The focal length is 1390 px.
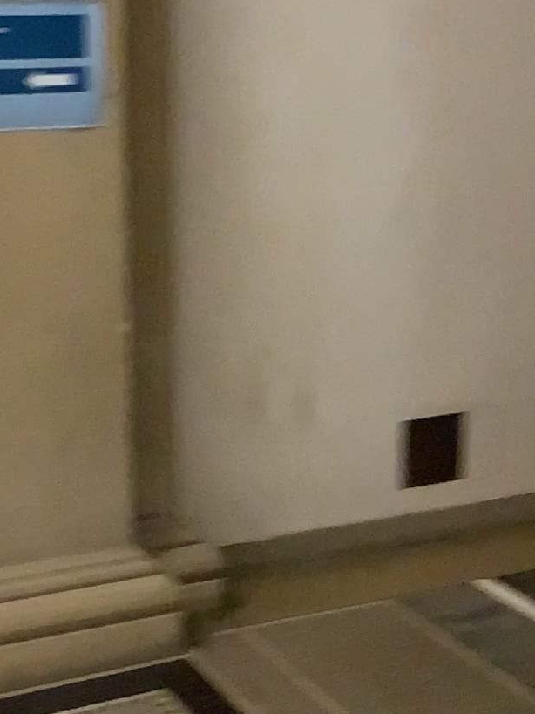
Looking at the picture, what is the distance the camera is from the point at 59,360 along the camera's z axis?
3221 millimetres

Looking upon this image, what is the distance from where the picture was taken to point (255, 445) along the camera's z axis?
3851 mm

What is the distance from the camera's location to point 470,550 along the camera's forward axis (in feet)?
13.8

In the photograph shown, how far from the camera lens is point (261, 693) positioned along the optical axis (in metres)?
3.24

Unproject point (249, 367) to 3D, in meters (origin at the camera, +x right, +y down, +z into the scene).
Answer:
(-0.05, 0.03, 3.78)

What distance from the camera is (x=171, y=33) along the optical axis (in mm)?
3457

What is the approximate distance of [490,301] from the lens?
13.6ft

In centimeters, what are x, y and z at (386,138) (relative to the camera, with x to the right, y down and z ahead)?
(32, -60, 385)

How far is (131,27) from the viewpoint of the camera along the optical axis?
3.31 metres

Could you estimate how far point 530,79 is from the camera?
4033mm

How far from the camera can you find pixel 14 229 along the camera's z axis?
3092 millimetres

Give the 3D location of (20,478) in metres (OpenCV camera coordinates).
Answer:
(-0.58, 0.29, 3.24)
